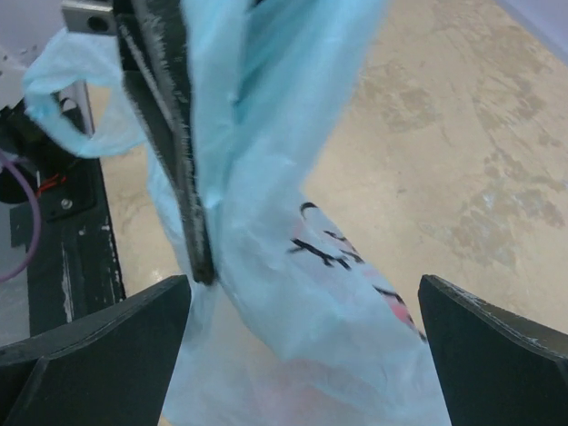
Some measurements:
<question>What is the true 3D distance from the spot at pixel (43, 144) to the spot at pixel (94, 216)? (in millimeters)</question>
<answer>113</answer>
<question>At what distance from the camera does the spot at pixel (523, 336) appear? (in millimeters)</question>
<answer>83</answer>
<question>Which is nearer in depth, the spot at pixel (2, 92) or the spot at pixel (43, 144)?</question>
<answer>spot at pixel (2, 92)</answer>
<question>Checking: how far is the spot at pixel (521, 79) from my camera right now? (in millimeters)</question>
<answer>568</answer>
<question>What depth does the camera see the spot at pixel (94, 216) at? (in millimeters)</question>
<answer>548</answer>
